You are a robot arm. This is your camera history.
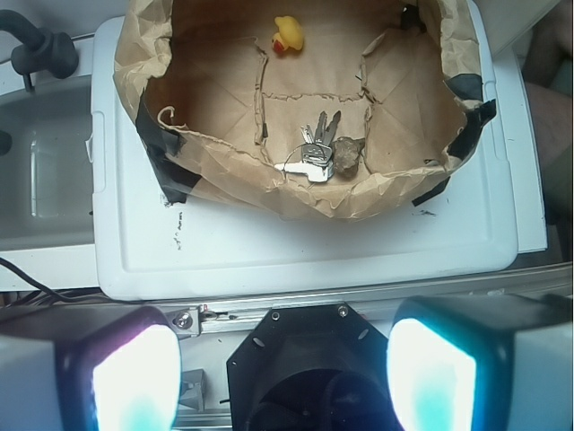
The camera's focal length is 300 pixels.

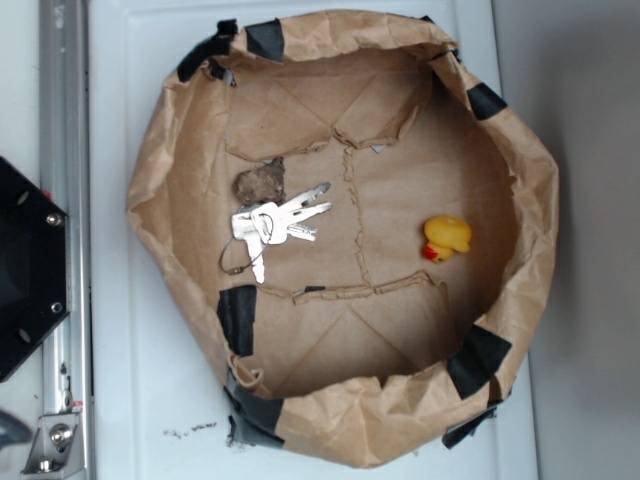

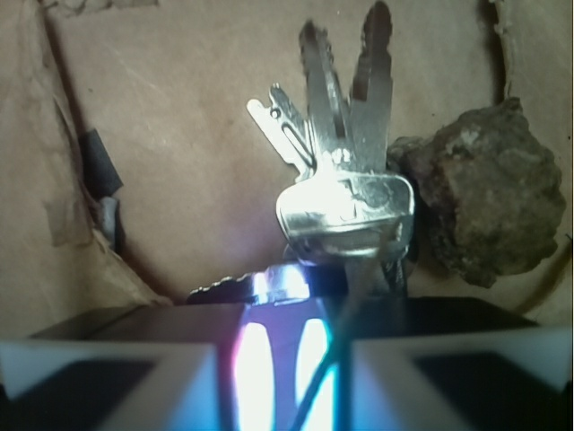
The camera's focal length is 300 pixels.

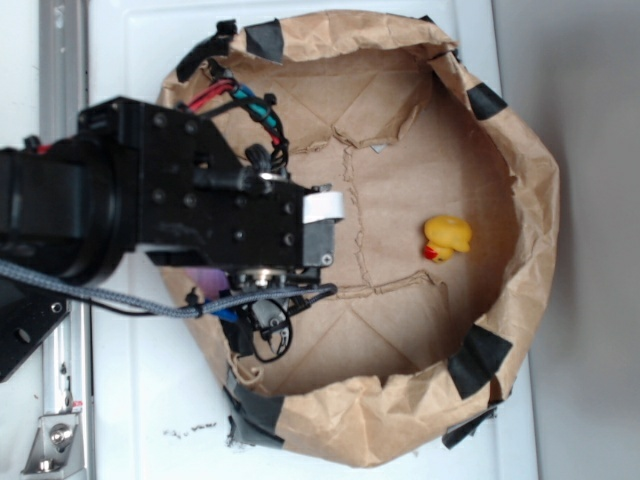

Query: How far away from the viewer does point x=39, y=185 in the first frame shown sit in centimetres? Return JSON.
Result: {"estimate_cm": 29.2}
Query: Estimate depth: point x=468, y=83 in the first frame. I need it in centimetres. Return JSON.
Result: {"estimate_cm": 17.6}
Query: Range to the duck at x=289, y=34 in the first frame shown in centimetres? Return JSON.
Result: {"estimate_cm": 27.2}
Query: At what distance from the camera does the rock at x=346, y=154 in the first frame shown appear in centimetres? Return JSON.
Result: {"estimate_cm": 26.1}
